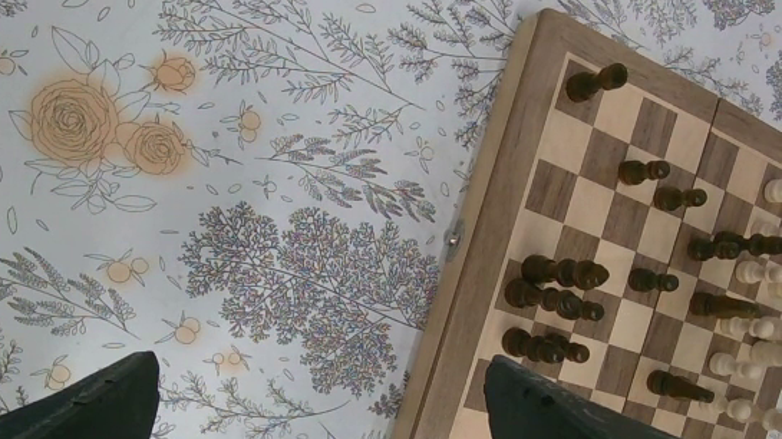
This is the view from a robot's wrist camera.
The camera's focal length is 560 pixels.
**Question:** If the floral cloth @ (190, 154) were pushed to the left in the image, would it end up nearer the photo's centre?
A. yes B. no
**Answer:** B. no

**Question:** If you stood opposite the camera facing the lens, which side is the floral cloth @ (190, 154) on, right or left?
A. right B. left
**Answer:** A. right

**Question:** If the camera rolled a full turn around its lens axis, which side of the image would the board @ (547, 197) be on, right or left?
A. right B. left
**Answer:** A. right

